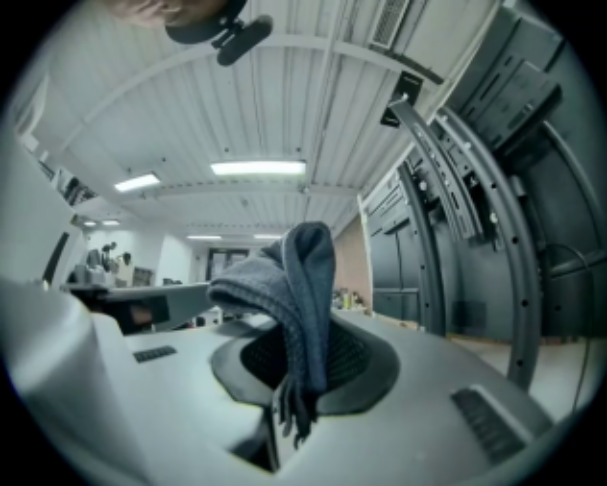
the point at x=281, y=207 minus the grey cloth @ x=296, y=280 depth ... 3.1 metres
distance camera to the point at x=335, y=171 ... 2.2 metres
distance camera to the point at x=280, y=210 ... 3.3 metres
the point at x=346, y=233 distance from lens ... 3.4 metres
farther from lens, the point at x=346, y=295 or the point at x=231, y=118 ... The point at x=346, y=295
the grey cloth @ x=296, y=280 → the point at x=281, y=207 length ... 3.3 metres
